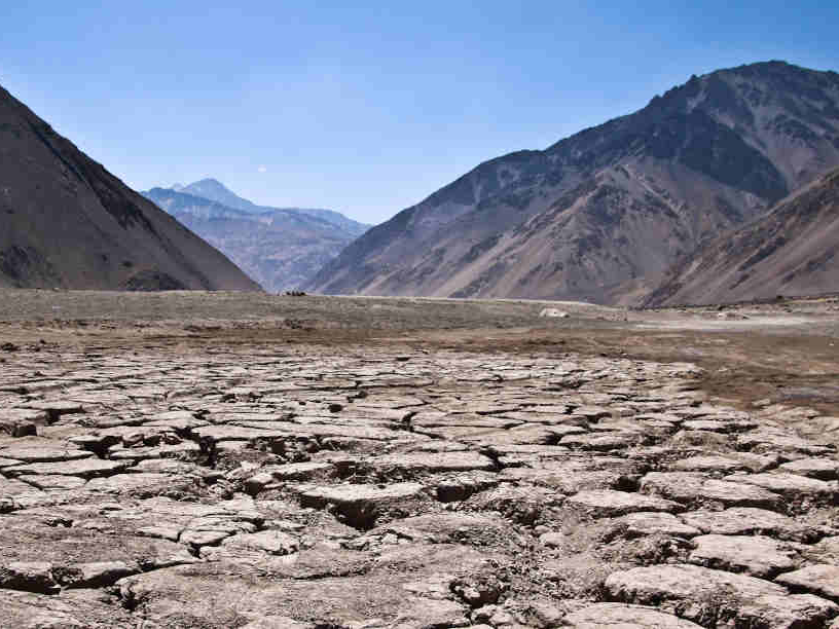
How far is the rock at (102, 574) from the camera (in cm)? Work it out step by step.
Endpoints: (55, 576), (139, 569)
Actual size ≈ 33.0 cm
Size in the image = sqrt((139 - 55)^2 + (576 - 569)^2) = 84 px
Focal length ≈ 800 px
Depth = focal length * actual size / size in the image = 800 * 33.0 / 84 = 314.3 cm
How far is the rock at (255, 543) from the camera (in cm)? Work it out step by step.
Endpoints: (224, 539), (298, 549)
Actual size ≈ 33.1 cm
Size in the image = sqrt((298 - 224)^2 + (549 - 539)^2) = 75 px
Depth = focal length * actual size / size in the image = 800 * 33.1 / 75 = 353.1 cm
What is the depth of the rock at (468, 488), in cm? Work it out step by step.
Endpoints: (433, 494), (498, 478)
Actual size ≈ 36.9 cm
Size in the image = sqrt((498 - 433)^2 + (494 - 478)^2) = 67 px
Depth = focal length * actual size / size in the image = 800 * 36.9 / 67 = 440.6 cm
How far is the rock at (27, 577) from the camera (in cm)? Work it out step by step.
Endpoints: (2, 578), (60, 586)
Actual size ≈ 22.1 cm
Size in the image = sqrt((60 - 2)^2 + (586 - 578)^2) = 59 px
Depth = focal length * actual size / size in the image = 800 * 22.1 / 59 = 299.7 cm
